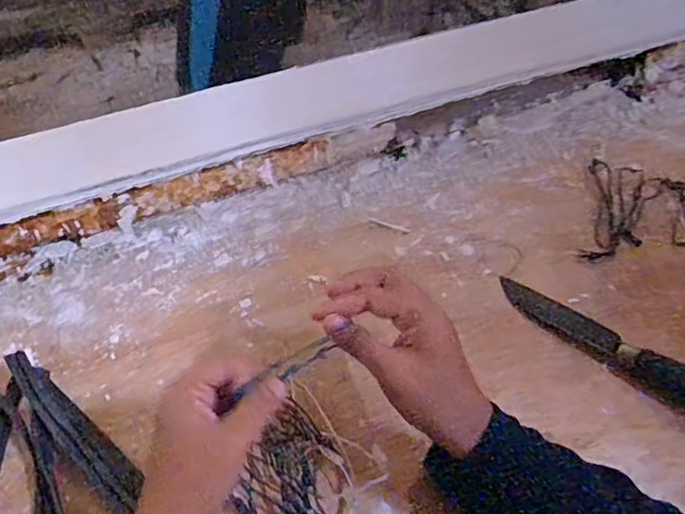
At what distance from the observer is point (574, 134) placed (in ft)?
2.282

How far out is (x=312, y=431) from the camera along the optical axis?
42.1 centimetres

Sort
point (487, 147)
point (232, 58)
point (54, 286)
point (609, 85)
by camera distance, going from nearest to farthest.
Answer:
point (54, 286), point (487, 147), point (609, 85), point (232, 58)

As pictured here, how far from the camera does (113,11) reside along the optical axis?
6.696 feet

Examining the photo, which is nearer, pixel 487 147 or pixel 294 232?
pixel 294 232

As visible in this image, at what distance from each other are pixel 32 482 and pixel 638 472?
0.440m

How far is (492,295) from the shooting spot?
0.535 m

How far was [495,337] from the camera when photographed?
1.645 feet

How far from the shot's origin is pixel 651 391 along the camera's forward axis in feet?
1.588

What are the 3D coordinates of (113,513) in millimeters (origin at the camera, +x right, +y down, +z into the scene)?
(-161, 180, 373)

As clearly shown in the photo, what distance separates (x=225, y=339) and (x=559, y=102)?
0.498 meters

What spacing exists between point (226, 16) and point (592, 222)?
80.4 cm

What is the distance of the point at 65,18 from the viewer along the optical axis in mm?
1975

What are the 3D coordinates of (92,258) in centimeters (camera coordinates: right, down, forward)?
(-24.9, 0.1, 52.6)

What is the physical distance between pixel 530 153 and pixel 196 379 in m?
0.451

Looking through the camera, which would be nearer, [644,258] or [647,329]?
[647,329]

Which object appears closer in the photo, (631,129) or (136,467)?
(136,467)

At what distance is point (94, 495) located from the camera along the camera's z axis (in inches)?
14.94

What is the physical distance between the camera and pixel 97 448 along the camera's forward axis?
404mm

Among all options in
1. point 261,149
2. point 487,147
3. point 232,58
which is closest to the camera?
point 261,149

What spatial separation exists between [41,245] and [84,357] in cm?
14.5

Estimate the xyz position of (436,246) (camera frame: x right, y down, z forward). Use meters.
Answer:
(0.088, -0.010, 0.570)

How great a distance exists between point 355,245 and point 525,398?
0.204m
